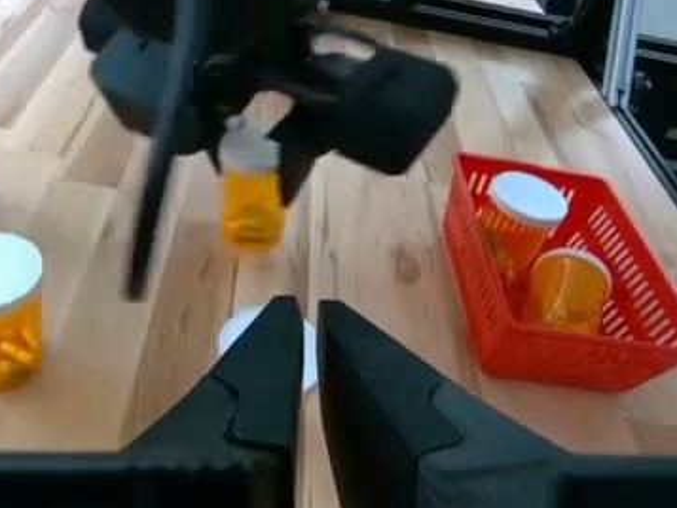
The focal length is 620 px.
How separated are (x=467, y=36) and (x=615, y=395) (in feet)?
1.58

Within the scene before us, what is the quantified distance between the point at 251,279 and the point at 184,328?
56 mm

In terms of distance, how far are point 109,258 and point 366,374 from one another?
1.014ft

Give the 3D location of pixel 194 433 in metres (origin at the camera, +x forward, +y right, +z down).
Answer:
(0.061, -0.014, 0.018)

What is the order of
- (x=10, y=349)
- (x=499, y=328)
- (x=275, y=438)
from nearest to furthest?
(x=275, y=438)
(x=10, y=349)
(x=499, y=328)

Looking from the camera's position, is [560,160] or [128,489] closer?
[128,489]

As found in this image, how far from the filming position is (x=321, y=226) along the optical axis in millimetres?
421

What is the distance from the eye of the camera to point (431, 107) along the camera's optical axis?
257mm

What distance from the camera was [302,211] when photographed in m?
0.43

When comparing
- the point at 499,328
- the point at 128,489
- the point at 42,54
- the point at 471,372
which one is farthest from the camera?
the point at 42,54

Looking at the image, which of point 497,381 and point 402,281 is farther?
point 402,281

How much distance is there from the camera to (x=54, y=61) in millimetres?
490

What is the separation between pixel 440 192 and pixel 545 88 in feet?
0.87

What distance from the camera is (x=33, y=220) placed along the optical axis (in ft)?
1.17

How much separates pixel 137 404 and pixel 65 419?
0.03m

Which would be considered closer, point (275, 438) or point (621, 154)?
point (275, 438)

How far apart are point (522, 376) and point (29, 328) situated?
10.34 inches

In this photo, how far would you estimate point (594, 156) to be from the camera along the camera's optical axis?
0.58m

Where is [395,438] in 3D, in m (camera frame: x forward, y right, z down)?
(0.064, 0.005, 0.019)

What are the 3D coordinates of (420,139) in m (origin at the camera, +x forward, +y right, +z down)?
(0.252, 0.032, -0.046)

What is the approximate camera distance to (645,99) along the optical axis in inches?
30.64

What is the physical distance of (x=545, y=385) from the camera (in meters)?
0.37

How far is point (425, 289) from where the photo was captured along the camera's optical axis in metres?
0.40
